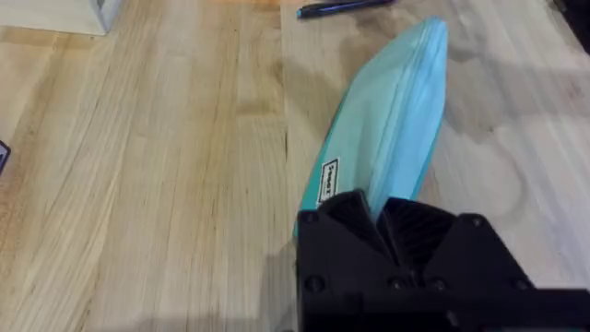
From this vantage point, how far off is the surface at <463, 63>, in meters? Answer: 0.382 m
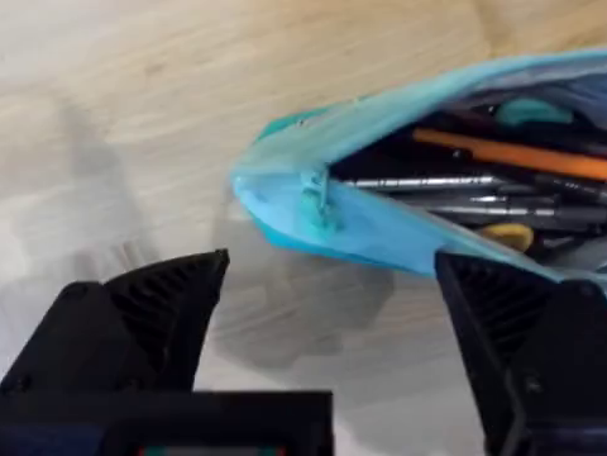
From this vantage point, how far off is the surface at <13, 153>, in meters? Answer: 0.311 m
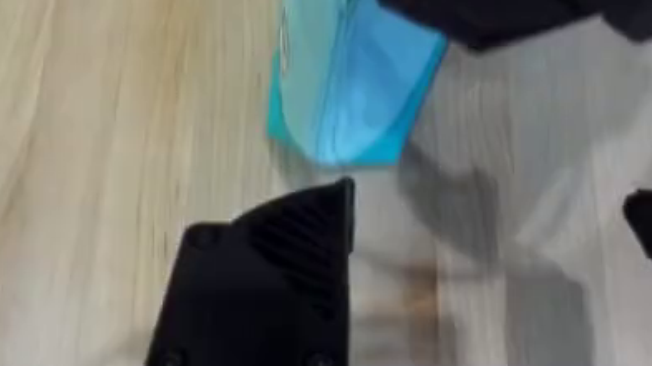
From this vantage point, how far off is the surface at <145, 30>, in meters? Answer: 0.372 m
